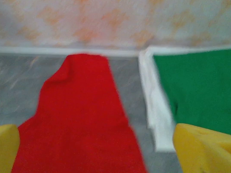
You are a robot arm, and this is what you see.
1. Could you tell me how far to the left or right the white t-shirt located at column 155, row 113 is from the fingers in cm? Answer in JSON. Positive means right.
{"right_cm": 12.7}
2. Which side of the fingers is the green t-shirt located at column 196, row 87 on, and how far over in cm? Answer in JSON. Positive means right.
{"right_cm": 21.0}
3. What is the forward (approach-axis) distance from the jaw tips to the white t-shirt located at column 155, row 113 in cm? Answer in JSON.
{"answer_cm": 20.6}
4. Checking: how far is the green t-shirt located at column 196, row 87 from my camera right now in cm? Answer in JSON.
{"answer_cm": 34.6}
